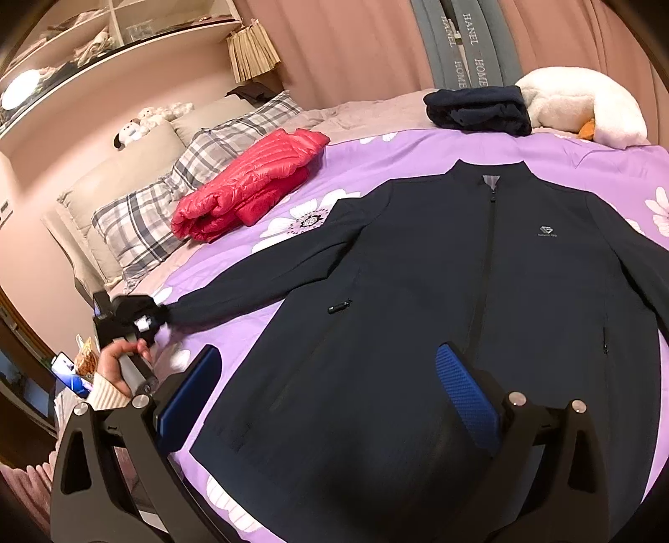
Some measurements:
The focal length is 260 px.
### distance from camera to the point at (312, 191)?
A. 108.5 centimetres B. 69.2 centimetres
B.

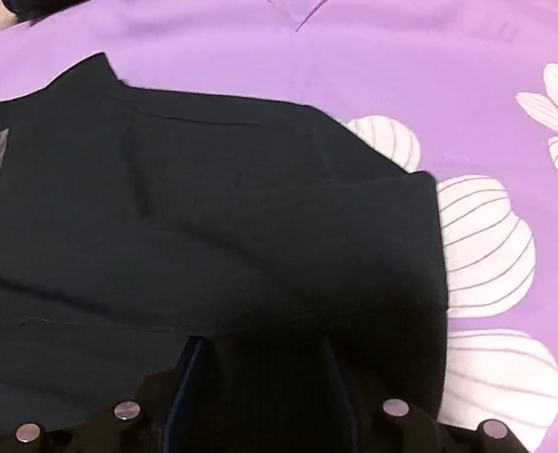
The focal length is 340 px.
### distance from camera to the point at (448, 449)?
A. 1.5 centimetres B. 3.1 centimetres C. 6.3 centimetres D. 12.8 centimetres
C.

